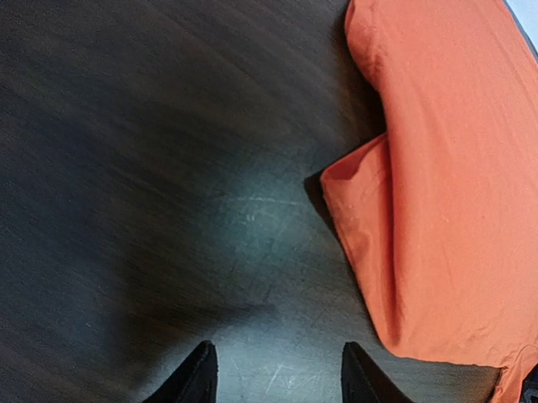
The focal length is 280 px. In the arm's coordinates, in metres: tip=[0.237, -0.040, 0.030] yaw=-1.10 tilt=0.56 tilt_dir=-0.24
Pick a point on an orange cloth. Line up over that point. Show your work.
Orange cloth: pixel (432, 203)
Going straight down, the gripper lands at: (255, 328)
Gap right in the picture ≈ 0.111 m
Gap up in the picture ≈ 0.057 m
Picture right, in the arm's axes = (cos(yaw), sin(yaw)) = (cos(-1.10), sin(-1.10)) = (0.454, -0.891)
Picture up, in the arm's axes = (-sin(yaw), cos(yaw)) = (0.891, 0.454)
Move = gap right · picture right + gap up · picture up = 0.111 · (0.454, -0.891) + 0.057 · (0.891, 0.454) = (0.101, -0.073) m
Target = tip + move = (0.237, -0.040) + (0.101, -0.073) = (0.338, -0.113) m
Length of the move = √(0.101² + (-0.073)²) = 0.125 m
Already lined up (within 0.02 m)? 0.125 ≥ 0.02, so no
